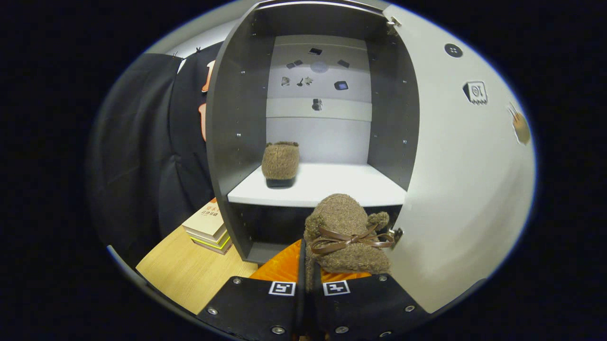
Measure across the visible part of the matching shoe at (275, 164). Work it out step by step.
Actual size ≈ 6.8 cm
Endpoints: (261, 163), (298, 166)
Size in the image = sqrt((298 - 261)^2 + (166 - 163)^2) = 37 px
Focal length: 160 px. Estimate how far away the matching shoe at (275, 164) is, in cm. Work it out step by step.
Distance = focal length * actual size / size in the image = 160 * 6.8 / 37 = 29.4 cm
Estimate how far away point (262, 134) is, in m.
0.43
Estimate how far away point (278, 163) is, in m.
0.27
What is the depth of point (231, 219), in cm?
26.3
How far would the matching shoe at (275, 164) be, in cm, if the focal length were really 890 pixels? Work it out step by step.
Distance = focal length * actual size / size in the image = 890 * 6.8 / 37 = 163.6 cm
